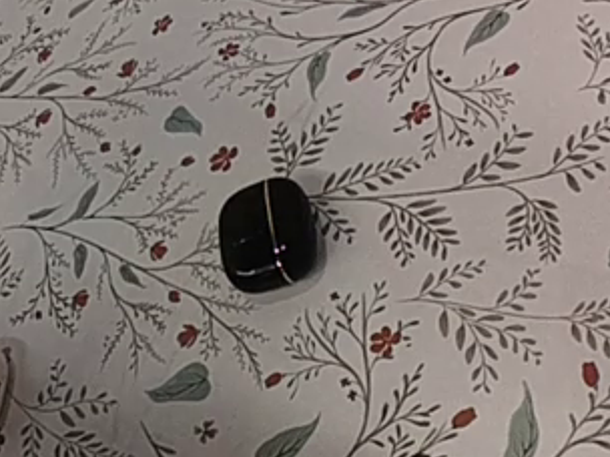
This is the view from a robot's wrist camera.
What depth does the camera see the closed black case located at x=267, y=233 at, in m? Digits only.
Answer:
0.300
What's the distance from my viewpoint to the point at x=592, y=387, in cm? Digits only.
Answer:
23.8
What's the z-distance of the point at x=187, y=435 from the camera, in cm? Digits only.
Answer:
29.4
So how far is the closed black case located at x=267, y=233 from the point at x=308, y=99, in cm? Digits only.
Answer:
9.5
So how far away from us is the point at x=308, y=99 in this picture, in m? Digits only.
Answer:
0.361
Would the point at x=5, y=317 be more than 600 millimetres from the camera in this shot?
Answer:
Nope.
